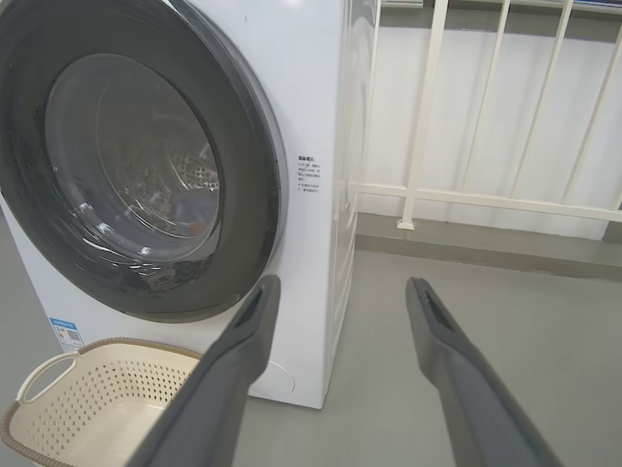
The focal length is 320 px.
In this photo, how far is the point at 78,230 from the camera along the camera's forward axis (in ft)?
1.719

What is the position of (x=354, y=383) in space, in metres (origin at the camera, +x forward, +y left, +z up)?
(0.661, -0.093, -0.314)

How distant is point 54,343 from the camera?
0.763 meters

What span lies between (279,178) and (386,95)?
0.881 m

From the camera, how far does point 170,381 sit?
1.964ft

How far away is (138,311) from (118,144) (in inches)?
10.15

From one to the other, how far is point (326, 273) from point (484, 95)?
956 millimetres

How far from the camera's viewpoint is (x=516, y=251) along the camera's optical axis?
1.101 meters

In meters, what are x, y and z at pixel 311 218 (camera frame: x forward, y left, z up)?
(0.430, -0.002, 0.019)

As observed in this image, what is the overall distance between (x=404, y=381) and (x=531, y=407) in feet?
0.829

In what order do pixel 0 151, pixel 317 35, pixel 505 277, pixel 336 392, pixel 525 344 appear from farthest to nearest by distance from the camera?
pixel 505 277 > pixel 525 344 > pixel 336 392 > pixel 0 151 > pixel 317 35

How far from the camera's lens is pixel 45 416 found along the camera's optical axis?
0.507 meters

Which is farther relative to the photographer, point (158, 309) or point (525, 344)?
point (525, 344)

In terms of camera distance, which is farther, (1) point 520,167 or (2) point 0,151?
(1) point 520,167

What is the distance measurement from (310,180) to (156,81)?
22.7cm

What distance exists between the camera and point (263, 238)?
411 mm

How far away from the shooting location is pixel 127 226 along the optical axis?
21.66 inches

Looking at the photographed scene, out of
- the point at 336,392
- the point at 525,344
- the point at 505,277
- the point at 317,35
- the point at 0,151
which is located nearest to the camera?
the point at 317,35

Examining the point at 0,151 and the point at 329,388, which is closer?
the point at 0,151

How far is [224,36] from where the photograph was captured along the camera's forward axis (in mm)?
359

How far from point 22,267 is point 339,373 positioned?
1.063 metres

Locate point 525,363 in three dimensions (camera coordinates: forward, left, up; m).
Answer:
(0.708, -0.506, -0.307)

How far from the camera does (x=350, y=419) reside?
1.921 feet
